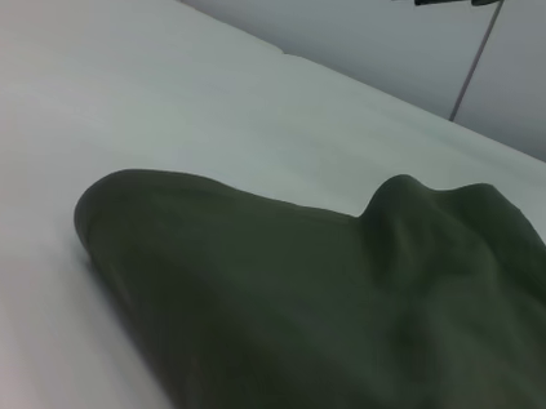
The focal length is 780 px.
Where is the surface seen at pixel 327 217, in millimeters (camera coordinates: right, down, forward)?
(30, 7, 442)

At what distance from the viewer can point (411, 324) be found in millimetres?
362

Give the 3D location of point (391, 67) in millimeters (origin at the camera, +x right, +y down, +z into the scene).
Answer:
(137, -158, 902)

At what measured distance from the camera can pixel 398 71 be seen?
2.953ft

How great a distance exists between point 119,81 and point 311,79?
262mm

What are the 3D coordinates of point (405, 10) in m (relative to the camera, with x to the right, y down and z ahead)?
(0.150, -0.219, 0.881)

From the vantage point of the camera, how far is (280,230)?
40.8cm

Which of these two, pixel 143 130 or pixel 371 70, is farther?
pixel 371 70

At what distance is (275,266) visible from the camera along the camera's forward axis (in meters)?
0.372

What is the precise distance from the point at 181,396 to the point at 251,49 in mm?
607

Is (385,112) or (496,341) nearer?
(496,341)

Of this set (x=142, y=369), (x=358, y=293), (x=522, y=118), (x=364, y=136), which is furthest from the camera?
(x=522, y=118)

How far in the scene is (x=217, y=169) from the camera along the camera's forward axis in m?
0.501

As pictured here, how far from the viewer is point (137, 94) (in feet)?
1.934

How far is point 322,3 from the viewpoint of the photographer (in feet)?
3.034

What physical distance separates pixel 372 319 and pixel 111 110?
27.0cm

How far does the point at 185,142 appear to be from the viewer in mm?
528

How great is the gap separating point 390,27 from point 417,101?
0.295 feet

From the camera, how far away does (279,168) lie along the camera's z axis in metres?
0.539

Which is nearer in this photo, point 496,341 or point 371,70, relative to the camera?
point 496,341

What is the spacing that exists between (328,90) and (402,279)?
417 mm

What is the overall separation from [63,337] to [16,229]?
81mm

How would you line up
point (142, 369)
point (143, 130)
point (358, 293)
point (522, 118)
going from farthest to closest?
point (522, 118) → point (143, 130) → point (358, 293) → point (142, 369)
